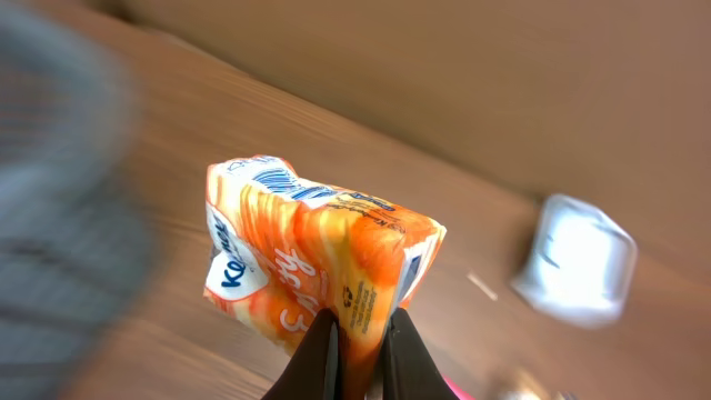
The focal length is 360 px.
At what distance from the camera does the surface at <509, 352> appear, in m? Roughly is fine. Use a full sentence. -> The range from the camera to the surface at <509, 352> is 0.46 meters.
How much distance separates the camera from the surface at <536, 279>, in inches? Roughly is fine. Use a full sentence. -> In this image, the depth of the surface at <536, 279> is roughly 18 inches.
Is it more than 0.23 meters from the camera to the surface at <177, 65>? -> Yes
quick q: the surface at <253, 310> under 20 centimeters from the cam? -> Yes
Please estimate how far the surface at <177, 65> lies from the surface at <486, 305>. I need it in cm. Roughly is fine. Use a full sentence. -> The distance of the surface at <177, 65> from the surface at <486, 305> is about 59 centimeters.
